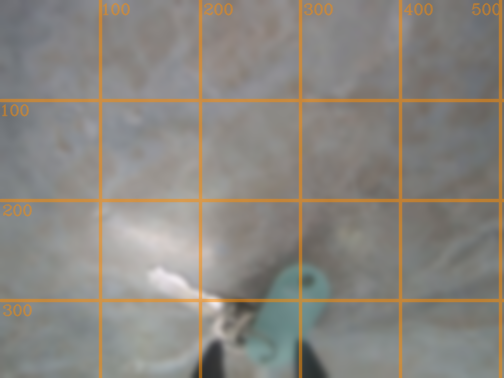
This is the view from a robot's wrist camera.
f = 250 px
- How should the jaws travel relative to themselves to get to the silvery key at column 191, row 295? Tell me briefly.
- It's 3.1 cm to the left, 1.1 cm up and 1.7 cm forward.
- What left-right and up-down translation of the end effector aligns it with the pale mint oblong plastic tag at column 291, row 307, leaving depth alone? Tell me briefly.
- Move the gripper 1.1 cm to the right and 1.1 cm up.
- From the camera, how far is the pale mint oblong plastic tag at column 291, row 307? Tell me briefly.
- Roughly 10.1 cm.
